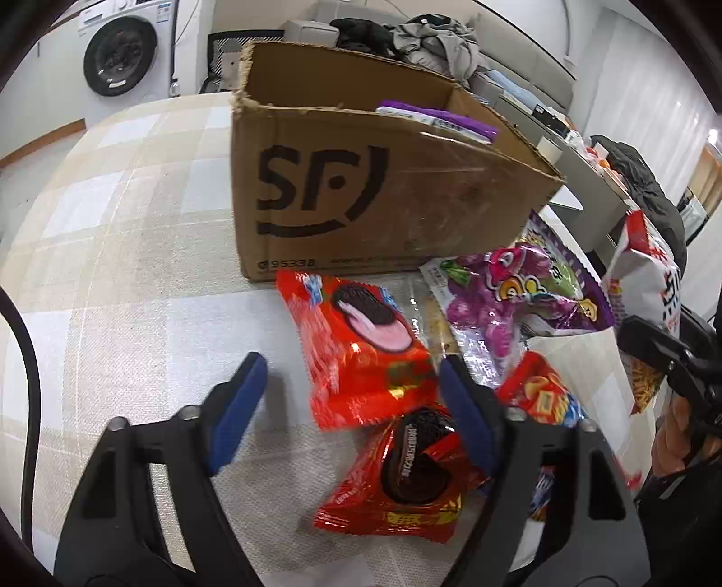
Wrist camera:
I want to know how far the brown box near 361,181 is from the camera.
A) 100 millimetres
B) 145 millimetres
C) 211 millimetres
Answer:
A
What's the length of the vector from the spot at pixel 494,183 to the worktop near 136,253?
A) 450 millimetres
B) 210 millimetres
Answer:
B
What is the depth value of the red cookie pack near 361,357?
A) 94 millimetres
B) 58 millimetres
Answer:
A
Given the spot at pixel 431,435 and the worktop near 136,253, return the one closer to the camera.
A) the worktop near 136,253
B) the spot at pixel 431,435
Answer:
B
